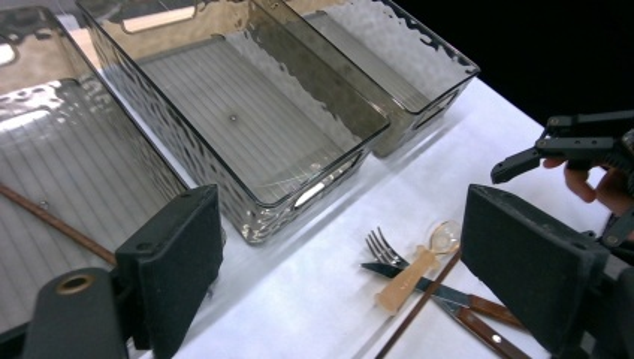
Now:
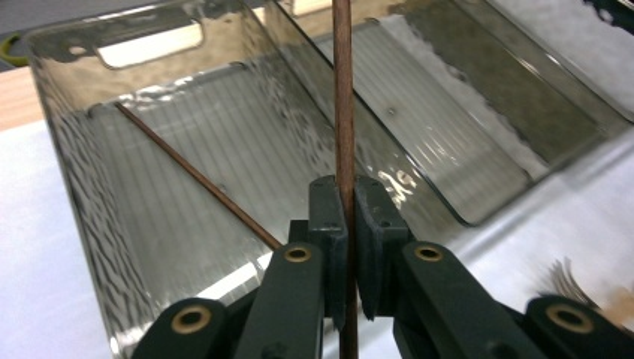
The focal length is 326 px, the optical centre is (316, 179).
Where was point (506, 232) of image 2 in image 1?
[335, 213]
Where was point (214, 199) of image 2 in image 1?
[34, 217]
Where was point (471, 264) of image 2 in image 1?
[304, 244]
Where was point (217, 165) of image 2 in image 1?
[40, 182]
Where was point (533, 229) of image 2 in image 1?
[359, 208]
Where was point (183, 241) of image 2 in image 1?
out of view
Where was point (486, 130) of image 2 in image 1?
[320, 129]
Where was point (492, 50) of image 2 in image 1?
[308, 59]
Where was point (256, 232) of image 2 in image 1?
[82, 243]
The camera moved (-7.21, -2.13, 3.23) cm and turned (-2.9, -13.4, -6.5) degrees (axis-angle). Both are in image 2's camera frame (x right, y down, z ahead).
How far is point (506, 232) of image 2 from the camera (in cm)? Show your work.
Same point in image 1: (335, 213)
Lens distortion: small
With the camera's turn undone = (335, 213) rotated by (2.9, 13.4, 6.5) degrees = (410, 204)
Disparity in x = 410 - 506 = -96 px
Pixels from centre = 410 - 316 = 94 px
Depth = (focal length * move right - pixels from centre * move ahead) / disparity = (326 * (-7.21) - 94 * 3.23) / (-96) = (-2350.46 - 303.62) / (-96) = -2654.08 / (-96) = 27.6 cm
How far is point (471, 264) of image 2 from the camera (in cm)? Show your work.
Same point in image 1: (304, 244)
Lens distortion: small
With the camera's turn undone = (304, 244) rotated by (2.9, 13.4, 6.5) degrees = (374, 230)
Disparity in x = 374 - 471 = -97 px
Pixels from centre = 374 - 316 = 58 px
Depth = (focal length * move right - pixels from centre * move ahead) / disparity = (326 * (-7.21) - 58 * 3.23) / (-97) = (-2350.46 - 187.34) / (-97) = -2537.8 / (-97) = 26.2 cm
